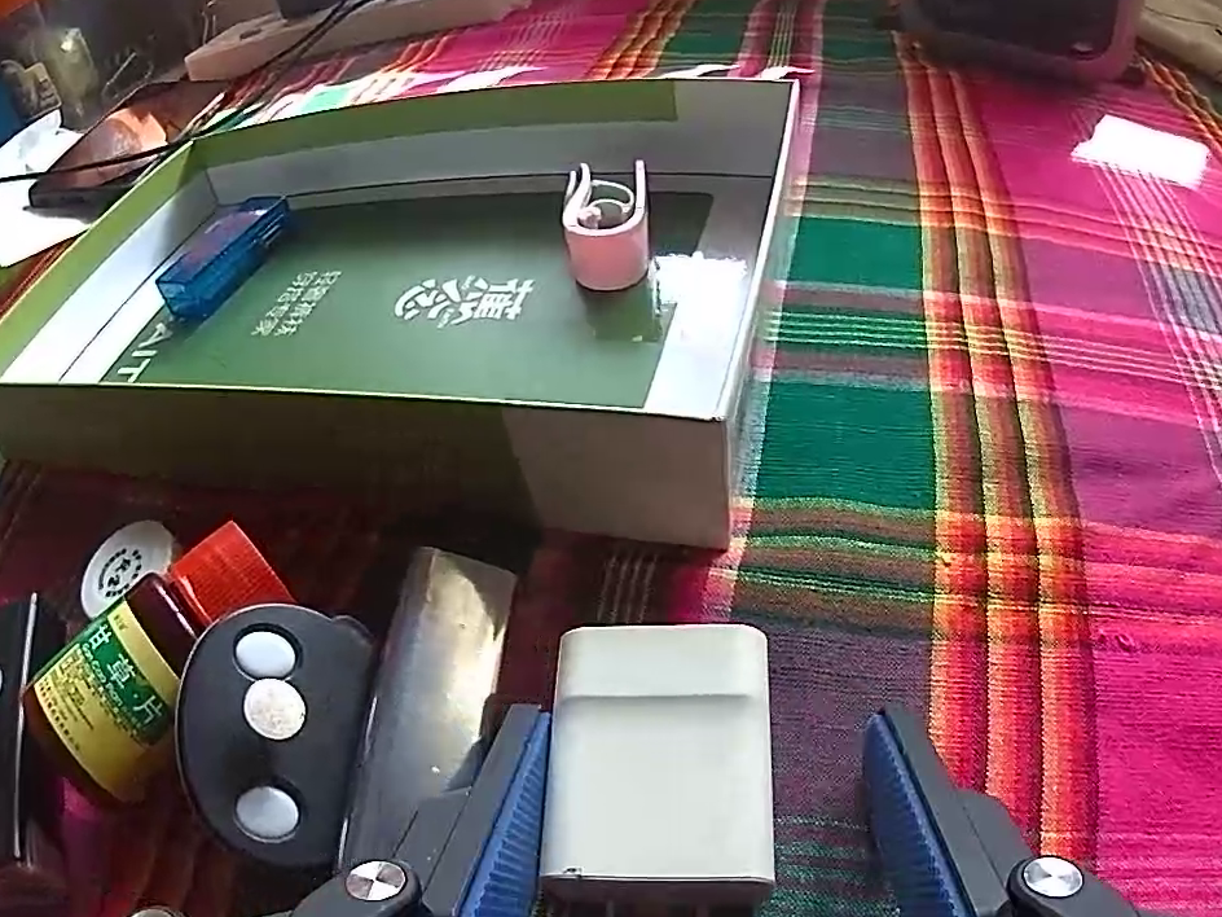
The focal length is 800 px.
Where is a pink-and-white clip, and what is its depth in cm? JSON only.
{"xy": [607, 235], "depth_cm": 19.1}
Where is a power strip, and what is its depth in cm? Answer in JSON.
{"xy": [361, 21], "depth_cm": 40.1}
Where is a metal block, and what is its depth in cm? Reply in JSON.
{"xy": [439, 668], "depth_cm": 12.7}
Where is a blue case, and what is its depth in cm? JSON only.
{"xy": [225, 260], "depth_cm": 21.9}
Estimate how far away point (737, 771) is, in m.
0.107
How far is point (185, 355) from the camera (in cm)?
20.6
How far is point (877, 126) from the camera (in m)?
0.270
